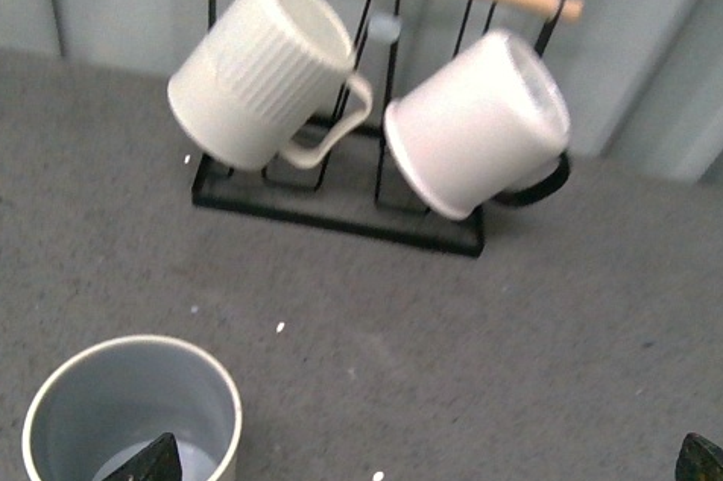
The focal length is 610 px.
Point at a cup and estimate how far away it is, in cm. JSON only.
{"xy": [278, 53], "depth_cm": 33.5}
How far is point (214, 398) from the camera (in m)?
0.28
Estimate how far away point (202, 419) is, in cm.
30.5
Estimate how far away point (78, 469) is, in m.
0.28
